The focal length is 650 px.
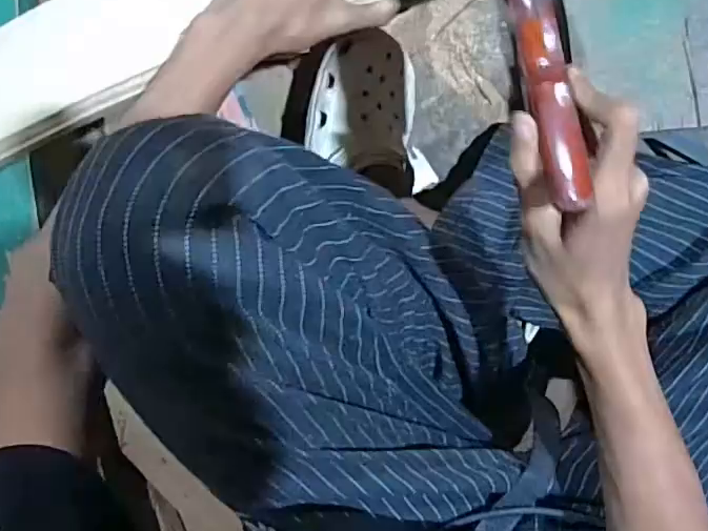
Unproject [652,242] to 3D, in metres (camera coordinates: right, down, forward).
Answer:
(0.242, -0.017, 0.489)

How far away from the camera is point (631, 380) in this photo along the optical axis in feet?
1.128

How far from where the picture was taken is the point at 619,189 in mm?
292

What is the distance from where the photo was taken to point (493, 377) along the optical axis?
0.522 metres

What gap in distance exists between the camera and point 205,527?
735mm

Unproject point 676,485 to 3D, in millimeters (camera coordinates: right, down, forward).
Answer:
(188, 136, 338)

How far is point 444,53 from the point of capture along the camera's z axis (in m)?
0.632

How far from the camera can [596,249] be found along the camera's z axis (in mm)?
316

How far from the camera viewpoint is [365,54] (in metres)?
0.557

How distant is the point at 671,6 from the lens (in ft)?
1.606

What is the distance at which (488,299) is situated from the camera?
507mm

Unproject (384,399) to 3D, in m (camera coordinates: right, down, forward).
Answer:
(0.016, 0.072, 0.345)
